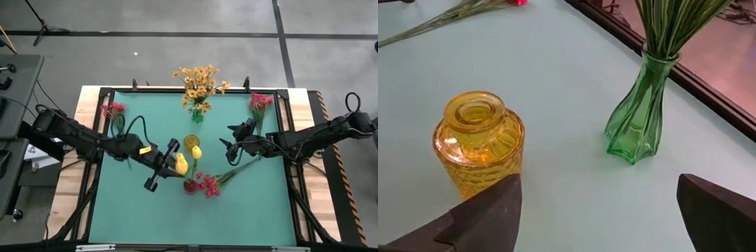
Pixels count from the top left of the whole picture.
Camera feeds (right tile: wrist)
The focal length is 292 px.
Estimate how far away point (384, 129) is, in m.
0.324
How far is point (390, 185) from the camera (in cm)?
27.9
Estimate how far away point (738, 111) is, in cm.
39.0
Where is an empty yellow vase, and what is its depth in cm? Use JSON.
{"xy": [478, 141], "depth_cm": 21.6}
